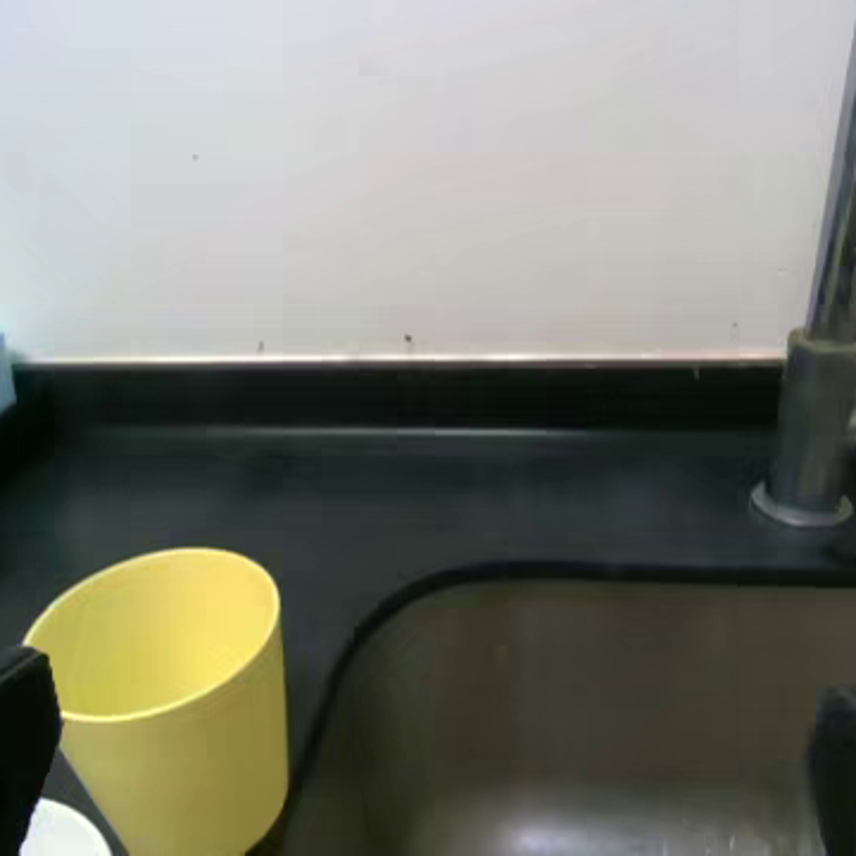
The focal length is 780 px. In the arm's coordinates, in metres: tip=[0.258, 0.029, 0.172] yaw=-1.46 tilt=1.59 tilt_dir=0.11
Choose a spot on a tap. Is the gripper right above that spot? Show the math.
Tap: pixel (854, 262)
Spot straight below the gripper: below the image
Error right in the image ~ 0.181 m
Error up in the image ~ 0.274 m
Image right, in the arm's axes = (cos(yaw), sin(yaw)) = (cos(-1.46), sin(-1.46)) = (0.111, -0.994)
Image up, in the arm's axes = (-sin(yaw), cos(yaw)) = (0.994, 0.111)
Move = error right * image right + error up * image up = 0.181 * (0.111, -0.994) + 0.274 * (0.994, 0.111) = (0.292, -0.149) m
New position = tip + move = (0.258, 0.029) + (0.292, -0.149) = (0.550, -0.120) m
Distance to move = sqrt(0.292**2 + (-0.149)**2) = 0.328 m
Lined up (within 0.02 m)? 0.328 >= 0.02, so no
